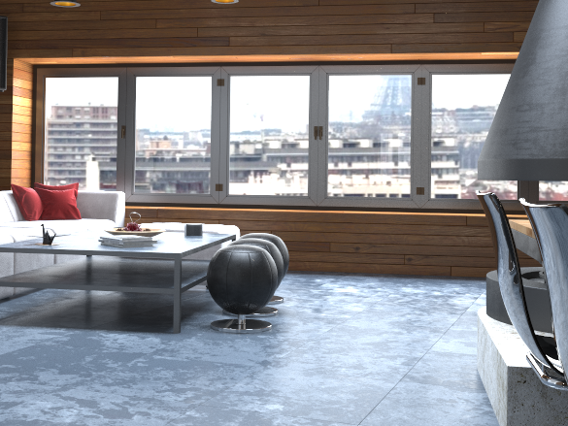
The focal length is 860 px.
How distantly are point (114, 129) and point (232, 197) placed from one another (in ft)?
4.56

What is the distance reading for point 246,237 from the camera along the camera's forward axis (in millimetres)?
5816

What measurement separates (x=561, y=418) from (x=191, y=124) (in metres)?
6.02

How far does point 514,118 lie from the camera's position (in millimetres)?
3654

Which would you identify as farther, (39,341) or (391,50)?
(391,50)

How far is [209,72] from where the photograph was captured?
833 cm

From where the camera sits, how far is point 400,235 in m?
7.71

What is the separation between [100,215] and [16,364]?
4012mm

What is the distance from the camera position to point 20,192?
7.30 metres

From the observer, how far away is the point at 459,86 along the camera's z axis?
8050 mm

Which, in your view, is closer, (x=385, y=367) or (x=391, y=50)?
(x=385, y=367)

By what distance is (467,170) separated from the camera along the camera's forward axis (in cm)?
807

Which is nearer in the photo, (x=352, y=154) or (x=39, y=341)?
(x=39, y=341)

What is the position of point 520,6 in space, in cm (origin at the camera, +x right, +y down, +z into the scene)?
(205, -179, 749)

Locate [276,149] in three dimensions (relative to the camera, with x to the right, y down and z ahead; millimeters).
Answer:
(-76, -610, 8297)

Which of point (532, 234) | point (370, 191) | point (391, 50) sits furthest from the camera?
point (370, 191)

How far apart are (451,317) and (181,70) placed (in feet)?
13.6

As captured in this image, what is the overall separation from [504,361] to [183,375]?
4.57 feet

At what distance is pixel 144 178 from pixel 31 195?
140cm

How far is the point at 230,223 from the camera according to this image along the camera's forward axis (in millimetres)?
7906

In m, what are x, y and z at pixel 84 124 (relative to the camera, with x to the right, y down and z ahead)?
(-2.01, -0.89, 8.54)

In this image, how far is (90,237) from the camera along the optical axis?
5.65 meters

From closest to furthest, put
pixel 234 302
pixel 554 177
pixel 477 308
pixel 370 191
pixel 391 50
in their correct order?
pixel 554 177 < pixel 234 302 < pixel 477 308 < pixel 391 50 < pixel 370 191
